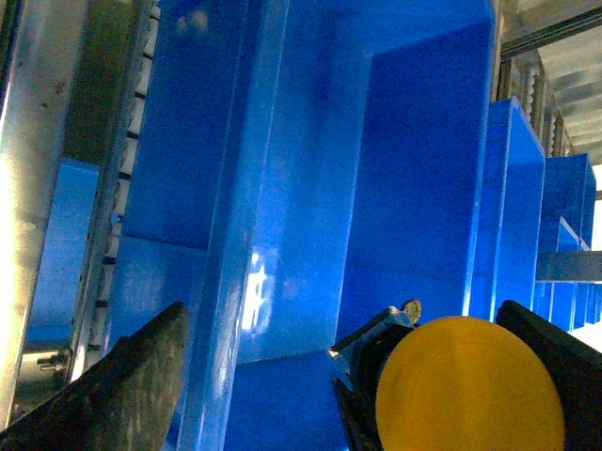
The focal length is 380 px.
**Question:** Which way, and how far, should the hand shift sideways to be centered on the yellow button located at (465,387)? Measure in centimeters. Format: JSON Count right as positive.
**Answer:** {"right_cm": 2.5}

